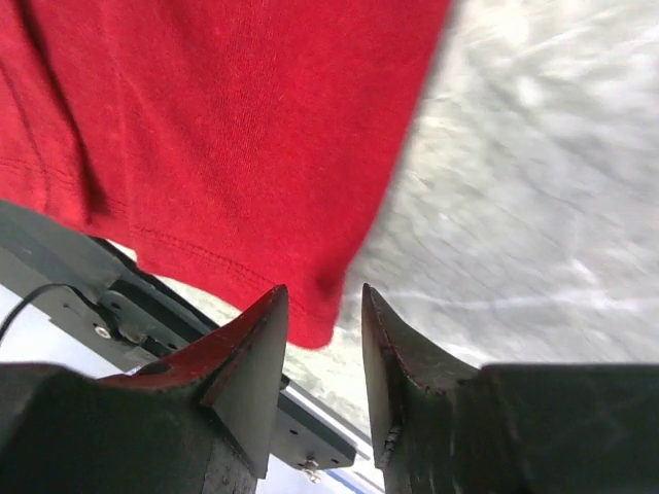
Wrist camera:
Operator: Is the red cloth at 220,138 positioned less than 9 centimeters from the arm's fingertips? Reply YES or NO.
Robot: YES
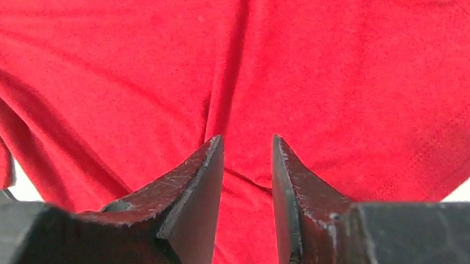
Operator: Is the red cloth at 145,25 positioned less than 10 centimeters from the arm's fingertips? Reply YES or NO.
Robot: NO
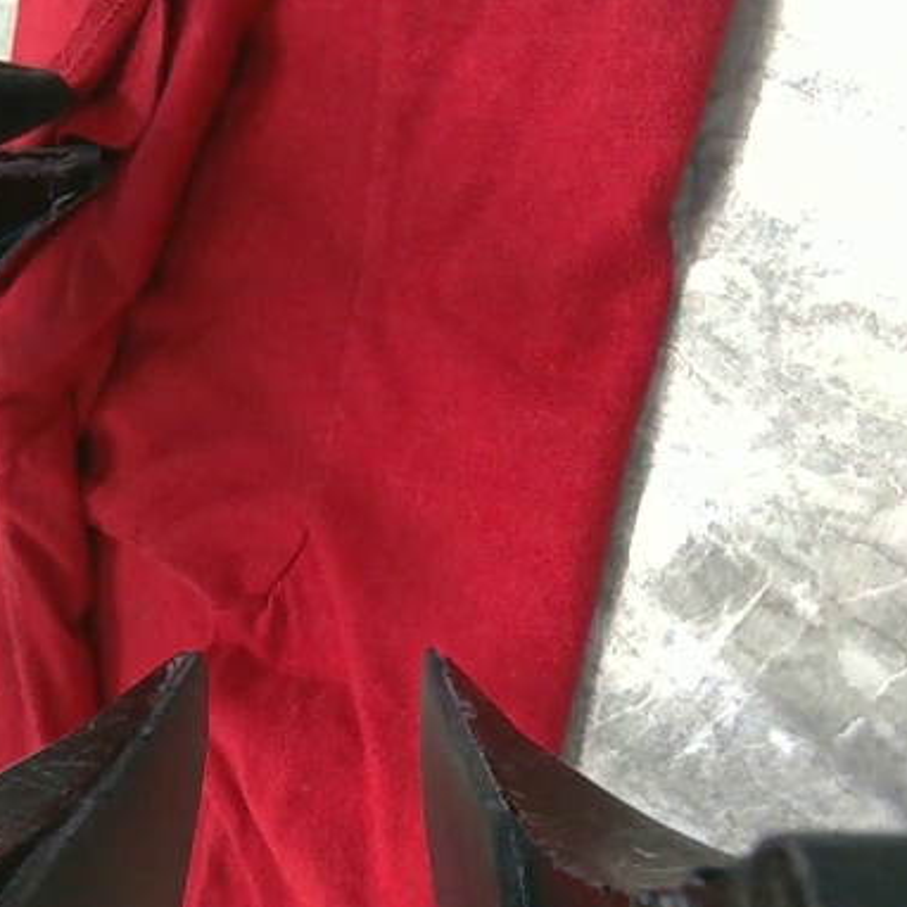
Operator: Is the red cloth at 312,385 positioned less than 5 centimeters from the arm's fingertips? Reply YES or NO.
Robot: NO
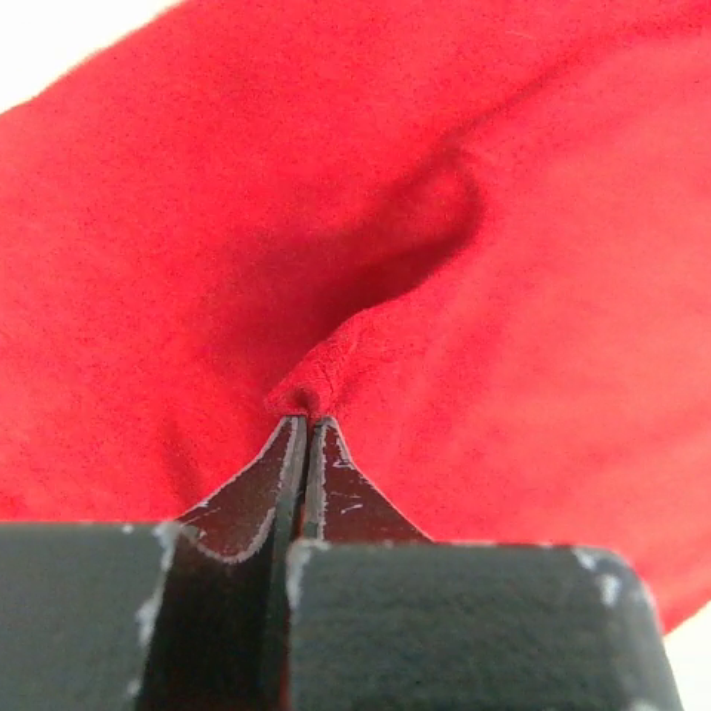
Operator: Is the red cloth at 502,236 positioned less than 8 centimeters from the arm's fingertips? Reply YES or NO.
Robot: NO
